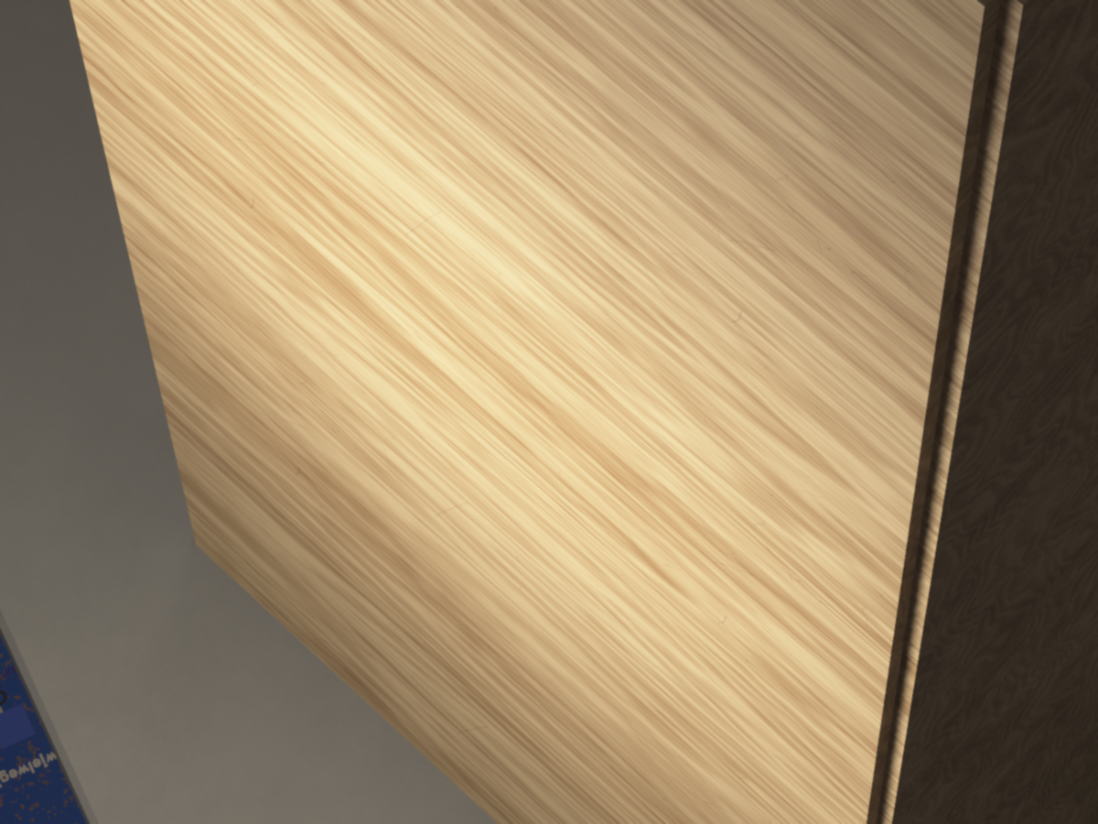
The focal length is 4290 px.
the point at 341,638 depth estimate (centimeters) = 109.0
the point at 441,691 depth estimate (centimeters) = 105.1
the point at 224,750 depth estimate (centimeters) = 111.3
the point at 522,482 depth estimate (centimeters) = 88.1
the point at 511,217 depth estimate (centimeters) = 77.4
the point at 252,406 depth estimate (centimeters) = 99.7
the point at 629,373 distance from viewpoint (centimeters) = 78.4
